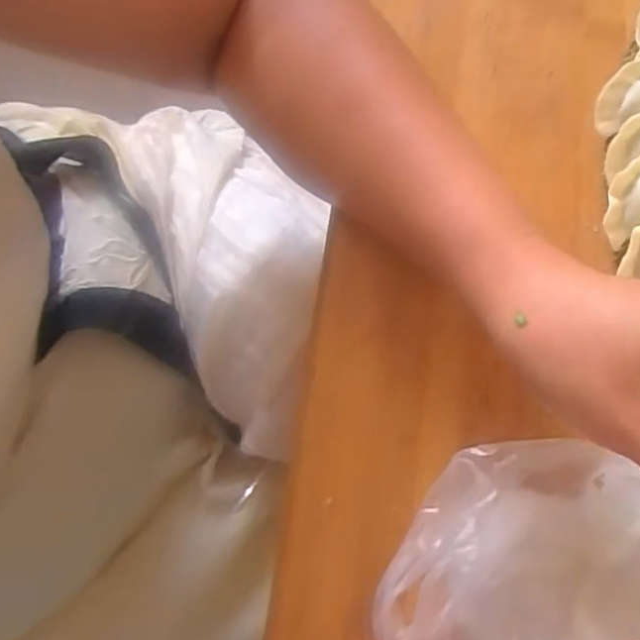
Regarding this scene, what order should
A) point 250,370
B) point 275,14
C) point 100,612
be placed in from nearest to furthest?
point 275,14
point 250,370
point 100,612

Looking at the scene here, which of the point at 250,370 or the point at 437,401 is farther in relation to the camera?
the point at 250,370

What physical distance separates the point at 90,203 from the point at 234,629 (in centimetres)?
28.4

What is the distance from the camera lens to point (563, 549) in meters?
0.278

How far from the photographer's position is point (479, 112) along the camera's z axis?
0.311m

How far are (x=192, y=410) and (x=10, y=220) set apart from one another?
0.237 metres

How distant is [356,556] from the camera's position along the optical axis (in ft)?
0.983

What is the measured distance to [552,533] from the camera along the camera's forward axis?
10.99 inches

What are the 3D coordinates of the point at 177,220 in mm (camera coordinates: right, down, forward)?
(-92, -72, 458)

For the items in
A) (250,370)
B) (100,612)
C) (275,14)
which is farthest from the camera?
(100,612)

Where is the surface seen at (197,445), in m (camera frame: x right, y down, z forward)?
(-0.074, 0.077, 0.481)

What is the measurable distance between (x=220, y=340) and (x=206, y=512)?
0.120 m

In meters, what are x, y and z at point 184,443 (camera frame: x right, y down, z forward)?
(-0.082, 0.074, 0.476)

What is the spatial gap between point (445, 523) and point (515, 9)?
25.2 centimetres

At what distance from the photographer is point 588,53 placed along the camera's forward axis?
299 mm

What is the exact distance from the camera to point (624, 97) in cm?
27.5

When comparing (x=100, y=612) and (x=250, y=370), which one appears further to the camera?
(x=100, y=612)

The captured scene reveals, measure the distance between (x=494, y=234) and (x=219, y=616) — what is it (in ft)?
1.163

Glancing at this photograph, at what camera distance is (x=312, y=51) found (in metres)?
0.266

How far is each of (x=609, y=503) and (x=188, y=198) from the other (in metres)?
0.331

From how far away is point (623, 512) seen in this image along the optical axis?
0.880ft

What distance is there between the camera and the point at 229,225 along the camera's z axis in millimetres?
432

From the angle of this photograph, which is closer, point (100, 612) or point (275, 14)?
point (275, 14)
